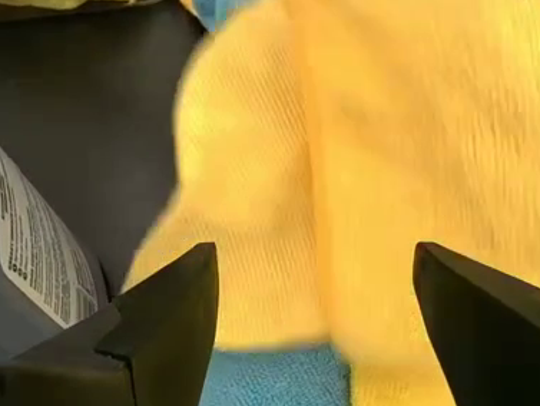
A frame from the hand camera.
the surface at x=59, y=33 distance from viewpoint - 13.8 in.
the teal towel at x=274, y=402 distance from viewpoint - 7.0 in.
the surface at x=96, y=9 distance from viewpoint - 14.2 in.
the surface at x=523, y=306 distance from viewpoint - 2.8 in.
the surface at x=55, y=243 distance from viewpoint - 7.7 in.
